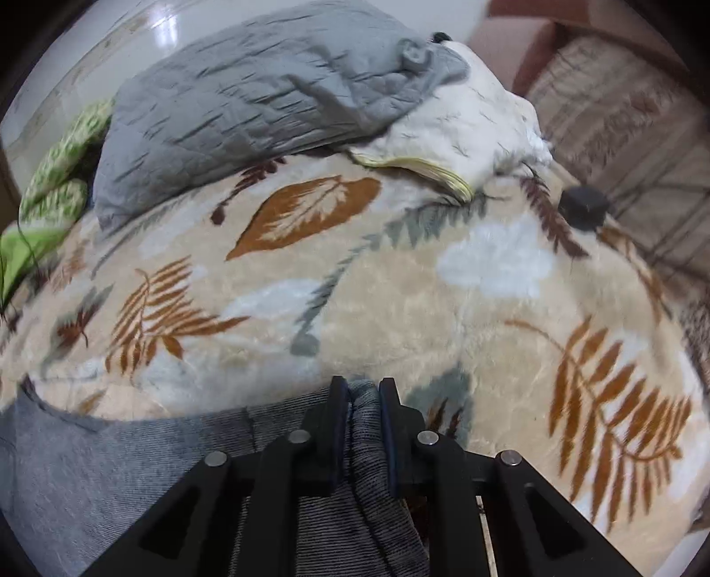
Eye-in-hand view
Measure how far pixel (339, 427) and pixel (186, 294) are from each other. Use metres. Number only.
0.189
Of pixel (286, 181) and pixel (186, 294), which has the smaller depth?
pixel (186, 294)
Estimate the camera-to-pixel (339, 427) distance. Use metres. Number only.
0.085
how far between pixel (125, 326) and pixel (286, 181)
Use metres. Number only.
0.242
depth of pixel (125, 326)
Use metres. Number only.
0.185
